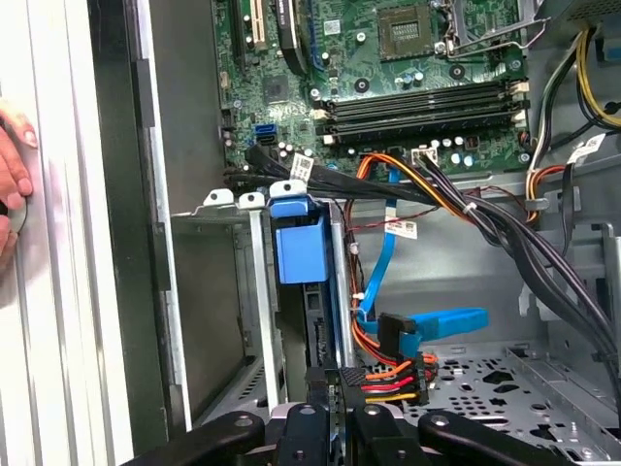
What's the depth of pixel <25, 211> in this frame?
That's 15.1 inches.

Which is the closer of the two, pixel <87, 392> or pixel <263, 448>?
Pixel <263, 448> is nearer the lens.

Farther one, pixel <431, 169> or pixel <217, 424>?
I think pixel <431, 169>.

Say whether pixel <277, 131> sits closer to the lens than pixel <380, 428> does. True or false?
False.

